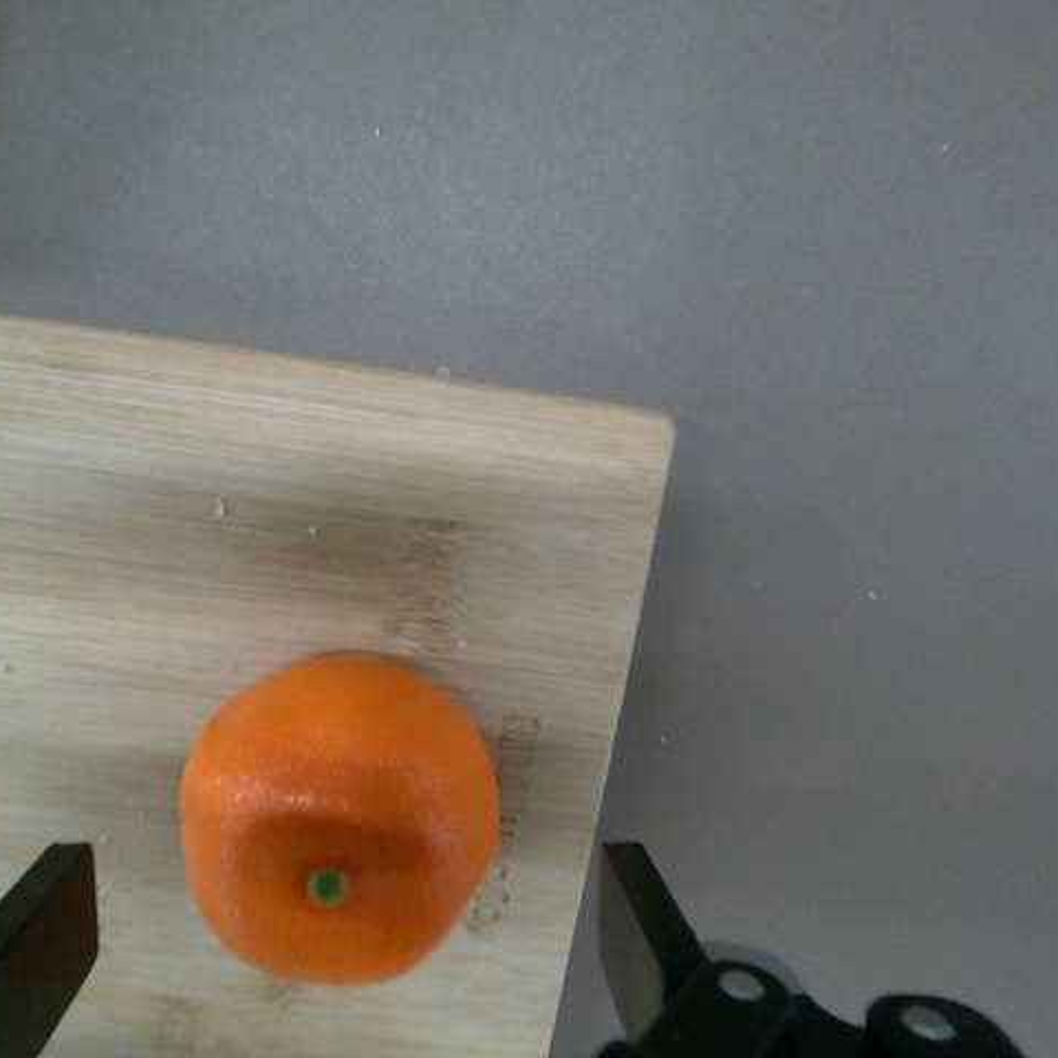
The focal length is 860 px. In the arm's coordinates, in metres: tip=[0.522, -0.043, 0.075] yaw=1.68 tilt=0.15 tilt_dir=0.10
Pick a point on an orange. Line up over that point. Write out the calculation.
Orange: pixel (338, 818)
Going straight down, the gripper lands at: (353, 834)
Offset right in the image ≈ -0.003 m
Offset up in the image ≈ 0.002 m
Image right, in the arm's axes = (cos(yaw), sin(yaw)) = (cos(1.68), sin(1.68)) = (-0.109, 0.994)
Image up, in the arm's axes = (-sin(yaw), cos(yaw)) = (-0.994, -0.109)
Move = offset right * image right + offset up * image up = -0.003 * (-0.109, 0.994) + 0.002 * (-0.994, -0.109) = (-0.002, -0.003) m
Goal = tip + move = (0.522, -0.043) + (-0.002, -0.003) = (0.520, -0.046) m
Length of the move = sqrt((-0.002)^2 + (-0.003)^2) = 0.004 m
Lined up before moving (within 0.02 m)? 0.004 < 0.02, so yes
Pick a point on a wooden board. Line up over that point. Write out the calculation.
Wooden board: pixel (133, 574)
Going straight down, the gripper lands at: (353, 834)
Offset right in the image ≈ -0.058 m
Offset up in the image ≈ 0.041 m
Image right, in the arm's axes = (cos(yaw), sin(yaw)) = (cos(1.68), sin(1.68)) = (-0.109, 0.994)
Image up, in the arm's axes = (-sin(yaw), cos(yaw)) = (-0.994, -0.109)
Move = offset right * image right + offset up * image up = -0.058 * (-0.109, 0.994) + 0.041 * (-0.994, -0.109) = (-0.034, -0.062) m
Goal = tip + move = (0.522, -0.043) + (-0.034, -0.062) = (0.488, -0.105) m
Length of the move = sqrt((-0.034)^2 + (-0.062)^2) = 0.071 m
Lined up before moving (within 0.02 m)? 0.071 >= 0.02, so no
